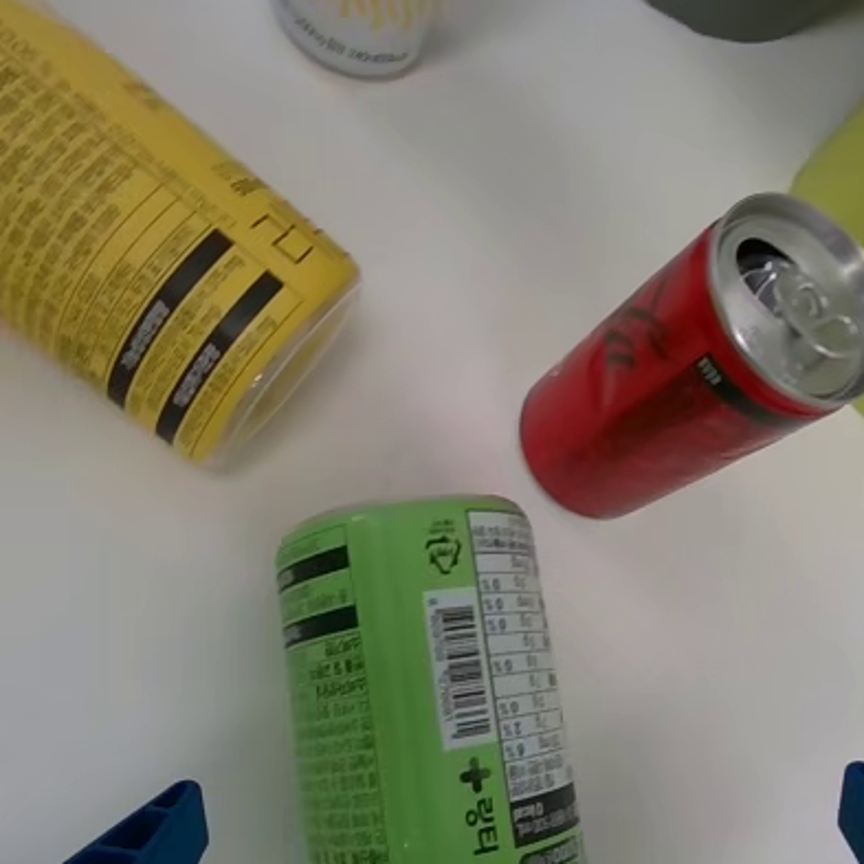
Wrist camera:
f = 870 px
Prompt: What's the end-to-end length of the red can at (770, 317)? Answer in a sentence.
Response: I'd say 11.0 cm.

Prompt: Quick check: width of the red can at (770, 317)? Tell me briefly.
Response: About 4.9 cm.

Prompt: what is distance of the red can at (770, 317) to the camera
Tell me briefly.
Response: Estimated at 19.0 cm.

